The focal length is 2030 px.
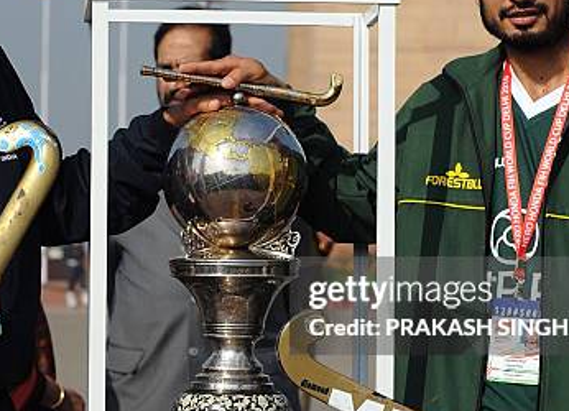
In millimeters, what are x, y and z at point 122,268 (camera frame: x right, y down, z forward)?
(-464, 182, 5800)

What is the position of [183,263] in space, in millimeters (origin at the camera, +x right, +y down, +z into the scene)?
(-209, 121, 4184)

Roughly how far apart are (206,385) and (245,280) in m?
0.24

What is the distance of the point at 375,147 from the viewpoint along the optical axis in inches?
175

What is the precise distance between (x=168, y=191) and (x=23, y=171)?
31cm

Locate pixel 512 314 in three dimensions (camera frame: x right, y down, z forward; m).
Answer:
(0.47, 0.22, 4.17)

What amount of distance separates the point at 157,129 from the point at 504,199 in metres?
0.76

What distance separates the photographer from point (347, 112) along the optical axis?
59.6 feet

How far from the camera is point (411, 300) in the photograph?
4.25 metres

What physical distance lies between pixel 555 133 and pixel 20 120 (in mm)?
1097

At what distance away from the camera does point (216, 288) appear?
4.20 meters

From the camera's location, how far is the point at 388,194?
410 cm

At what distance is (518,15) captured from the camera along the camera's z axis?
4.25 meters

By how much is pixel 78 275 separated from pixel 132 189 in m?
30.8

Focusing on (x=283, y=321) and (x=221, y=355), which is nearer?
(x=221, y=355)

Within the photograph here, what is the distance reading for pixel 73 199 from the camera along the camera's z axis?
4.38 meters

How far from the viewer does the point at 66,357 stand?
1678 centimetres

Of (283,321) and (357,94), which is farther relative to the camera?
(283,321)

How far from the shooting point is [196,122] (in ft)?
13.7

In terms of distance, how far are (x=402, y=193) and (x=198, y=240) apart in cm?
45
